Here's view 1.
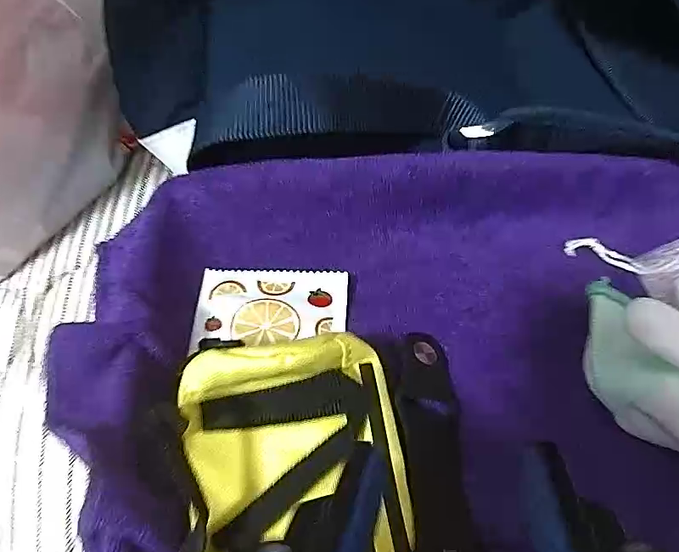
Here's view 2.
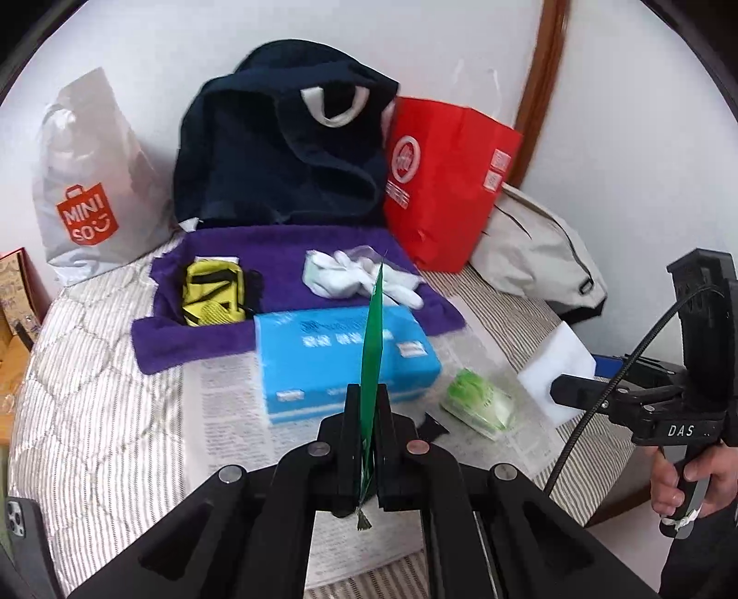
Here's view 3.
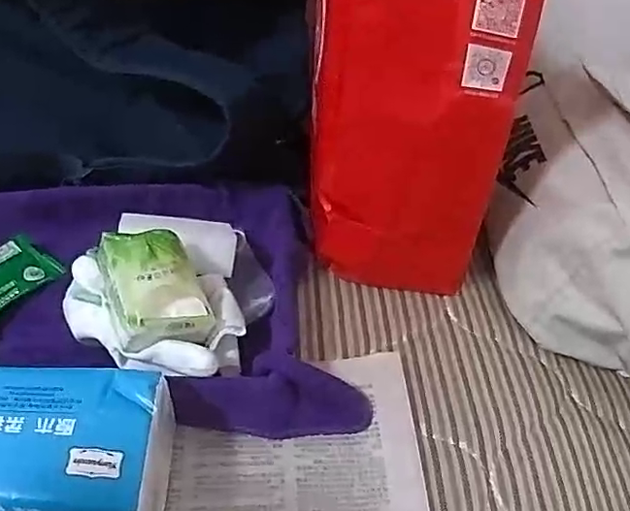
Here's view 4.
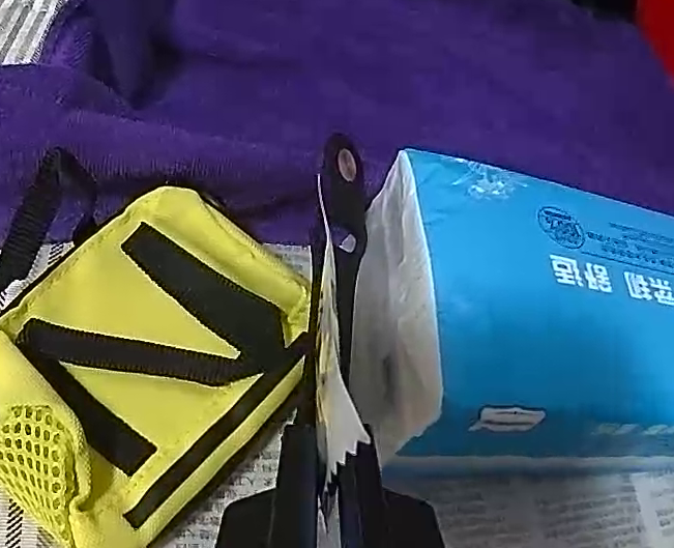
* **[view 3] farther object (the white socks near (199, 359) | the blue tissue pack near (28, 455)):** The white socks.
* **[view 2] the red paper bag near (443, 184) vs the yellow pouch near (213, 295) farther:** The red paper bag.
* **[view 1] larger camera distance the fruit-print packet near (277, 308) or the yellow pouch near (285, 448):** The fruit-print packet.
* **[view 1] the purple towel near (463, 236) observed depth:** 24.0 centimetres.
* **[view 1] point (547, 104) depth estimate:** 25.0 centimetres.
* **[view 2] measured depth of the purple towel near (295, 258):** 40.5 centimetres.
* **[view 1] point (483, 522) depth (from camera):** 16.0 centimetres.
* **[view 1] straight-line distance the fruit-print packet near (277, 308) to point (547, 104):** 17.3 centimetres.
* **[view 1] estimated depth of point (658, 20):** 21.8 centimetres.
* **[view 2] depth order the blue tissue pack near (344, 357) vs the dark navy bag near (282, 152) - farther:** The dark navy bag.
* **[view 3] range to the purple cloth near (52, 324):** 39.1 centimetres.
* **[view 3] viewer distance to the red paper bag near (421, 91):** 35.1 centimetres.
